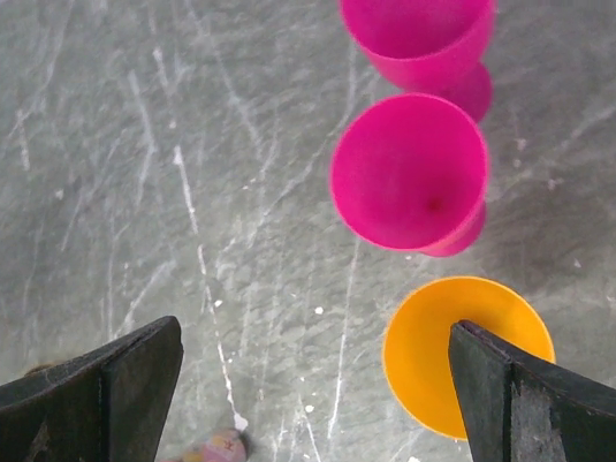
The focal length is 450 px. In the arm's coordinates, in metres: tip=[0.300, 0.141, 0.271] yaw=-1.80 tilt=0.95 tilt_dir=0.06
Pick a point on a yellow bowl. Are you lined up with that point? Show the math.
Yellow bowl: at (419, 328)
Where the gripper would land if lowered vertically: (392, 307)
Gap right in the image ≈ 0.009 m
Gap up in the image ≈ -0.013 m
Image right, in the arm's axes = (cos(yaw), sin(yaw)) = (cos(-1.80), sin(-1.80)) = (-0.227, -0.974)
Image up, in the arm's axes = (-sin(yaw), cos(yaw)) = (0.974, -0.227)
Move = gap right * image right + gap up * image up = 0.009 * (-0.227, -0.974) + (-0.013) * (0.974, -0.227) = (-0.015, -0.006) m
Target = tip + move = (0.300, 0.141) + (-0.015, -0.006) = (0.285, 0.135) m
Length of the move = sqrt((-0.015)^2 + (-0.006)^2) = 0.016 m
Lined up (within 0.02 m)? 0.016 < 0.02, so yes
